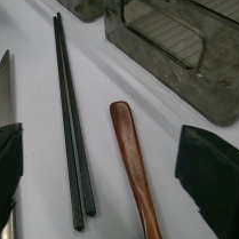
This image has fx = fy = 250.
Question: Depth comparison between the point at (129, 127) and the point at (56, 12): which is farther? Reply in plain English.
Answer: The farther one is the point at (56, 12).

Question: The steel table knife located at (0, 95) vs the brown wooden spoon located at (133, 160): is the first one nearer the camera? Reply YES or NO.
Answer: NO.

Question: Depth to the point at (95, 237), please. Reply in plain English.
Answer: The depth is 14.7 cm.

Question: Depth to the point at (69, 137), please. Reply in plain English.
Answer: 18.6 cm from the camera.

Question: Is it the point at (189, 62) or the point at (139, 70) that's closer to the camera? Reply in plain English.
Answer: It's the point at (189, 62).

